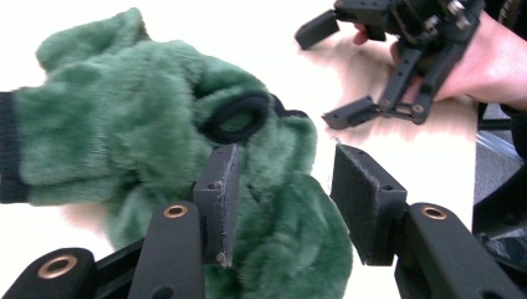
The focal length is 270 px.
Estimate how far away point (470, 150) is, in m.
0.262
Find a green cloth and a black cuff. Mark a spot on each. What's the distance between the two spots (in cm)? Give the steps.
Green cloth: at (116, 146), depth ≈ 13.5 cm
Black cuff: at (14, 187), depth ≈ 12.5 cm
Gap across the image ≈ 4.7 cm
Depth gap = 13.5 - 12.5 = 1.0 cm
Distance = sqrt(gap across the image^2 + depth gap^2) = sqrt(4.7^2 + 1.0^2) = 4.8 cm
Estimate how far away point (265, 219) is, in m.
0.156
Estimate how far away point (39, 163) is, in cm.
12.7
